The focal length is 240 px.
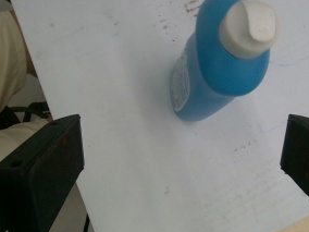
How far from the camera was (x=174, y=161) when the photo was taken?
0.304 meters

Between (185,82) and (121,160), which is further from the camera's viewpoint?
(121,160)

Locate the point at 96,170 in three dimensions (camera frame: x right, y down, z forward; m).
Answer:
(-0.072, 0.068, 0.296)

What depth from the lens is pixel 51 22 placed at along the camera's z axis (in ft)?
1.051

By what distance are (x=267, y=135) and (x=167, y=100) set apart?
0.478 ft

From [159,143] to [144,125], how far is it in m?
0.030

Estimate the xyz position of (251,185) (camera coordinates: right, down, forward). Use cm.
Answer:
(12.7, 9.1, 30.6)

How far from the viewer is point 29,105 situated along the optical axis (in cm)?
87.7

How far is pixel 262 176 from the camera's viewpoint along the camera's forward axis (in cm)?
30.9

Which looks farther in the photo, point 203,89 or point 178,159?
point 178,159

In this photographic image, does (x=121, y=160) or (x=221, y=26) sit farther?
(x=121, y=160)

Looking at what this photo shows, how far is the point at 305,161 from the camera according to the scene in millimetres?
84

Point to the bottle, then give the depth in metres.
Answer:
(218, 67), 0.153 metres

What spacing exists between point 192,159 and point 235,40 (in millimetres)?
200

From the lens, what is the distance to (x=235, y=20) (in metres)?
0.131

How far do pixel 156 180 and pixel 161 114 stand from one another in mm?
84

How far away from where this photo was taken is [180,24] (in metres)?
0.330

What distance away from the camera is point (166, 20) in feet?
1.083
